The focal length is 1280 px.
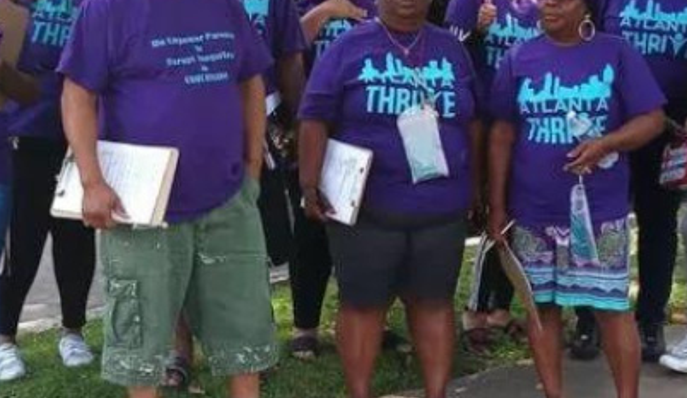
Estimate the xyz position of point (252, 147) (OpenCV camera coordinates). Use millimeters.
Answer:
(-286, -161, 3991)

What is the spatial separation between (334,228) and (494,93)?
27.7 inches

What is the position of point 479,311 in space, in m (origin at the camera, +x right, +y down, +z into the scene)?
(0.57, 0.47, 5.42)

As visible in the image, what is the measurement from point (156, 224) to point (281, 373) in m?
1.43

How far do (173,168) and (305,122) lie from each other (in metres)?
0.65

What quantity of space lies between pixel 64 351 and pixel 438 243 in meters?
1.69

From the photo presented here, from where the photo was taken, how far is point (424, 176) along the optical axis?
4.07 m

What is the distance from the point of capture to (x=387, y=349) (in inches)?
206

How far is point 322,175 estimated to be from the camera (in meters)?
4.16

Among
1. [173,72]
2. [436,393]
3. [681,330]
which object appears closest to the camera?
[173,72]

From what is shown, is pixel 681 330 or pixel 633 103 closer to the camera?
pixel 633 103

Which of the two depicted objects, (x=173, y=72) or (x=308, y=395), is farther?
(x=308, y=395)

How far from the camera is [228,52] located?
379cm

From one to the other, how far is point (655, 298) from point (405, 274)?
1390mm

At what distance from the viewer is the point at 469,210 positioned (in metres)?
4.30

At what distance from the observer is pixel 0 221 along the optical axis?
409 centimetres

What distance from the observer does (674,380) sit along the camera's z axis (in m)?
4.95

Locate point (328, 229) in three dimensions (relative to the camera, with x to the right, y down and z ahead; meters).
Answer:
(-0.05, 0.10, 4.25)

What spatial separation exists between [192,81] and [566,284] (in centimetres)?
142

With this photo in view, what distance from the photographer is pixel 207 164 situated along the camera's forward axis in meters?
3.75

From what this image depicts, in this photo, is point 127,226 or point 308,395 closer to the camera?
point 127,226

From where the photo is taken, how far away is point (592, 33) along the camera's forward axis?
4.20 m

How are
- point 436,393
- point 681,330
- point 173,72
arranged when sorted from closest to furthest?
1. point 173,72
2. point 436,393
3. point 681,330
